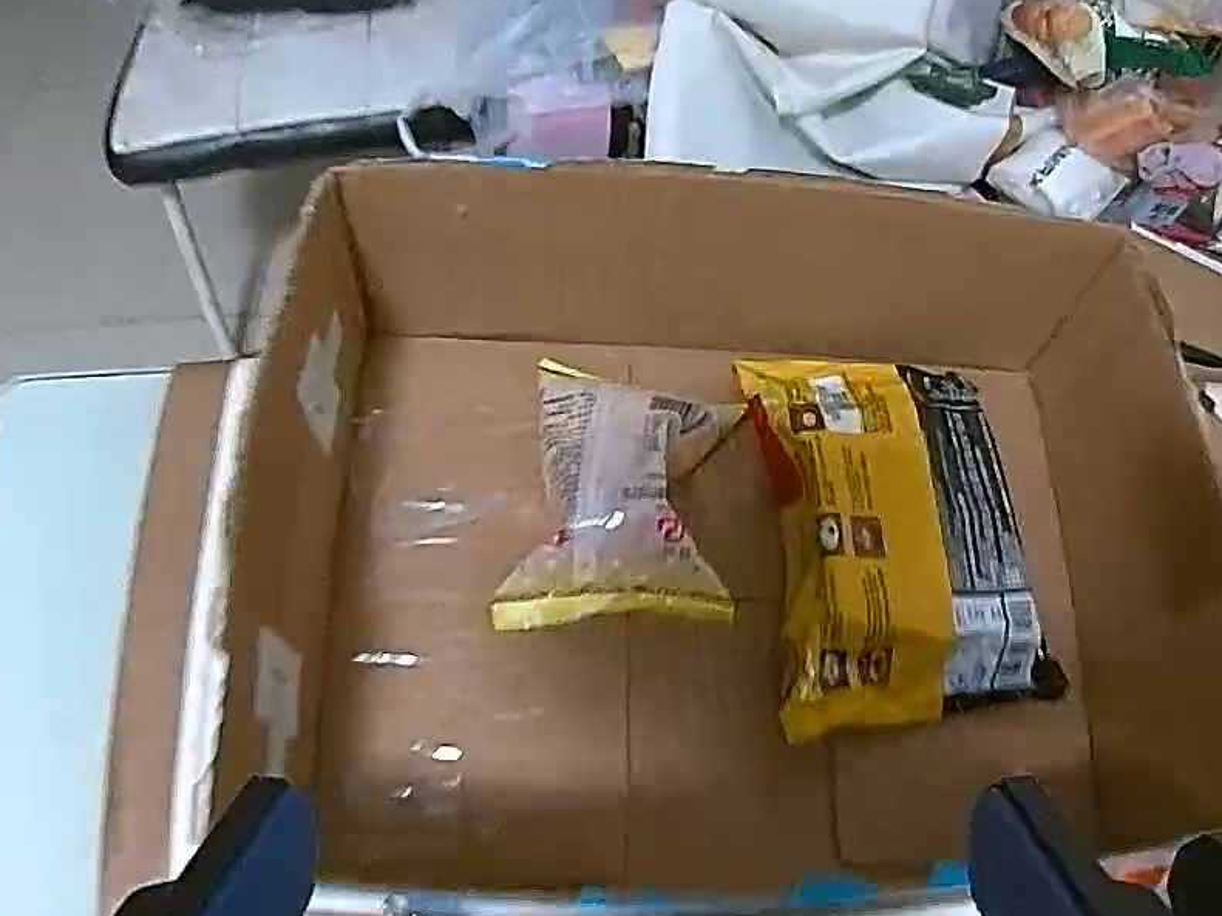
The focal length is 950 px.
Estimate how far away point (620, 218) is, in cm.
34.5
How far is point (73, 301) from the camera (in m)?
1.209
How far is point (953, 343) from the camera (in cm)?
41.2
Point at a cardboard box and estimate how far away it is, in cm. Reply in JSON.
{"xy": [462, 754], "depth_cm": 34.1}
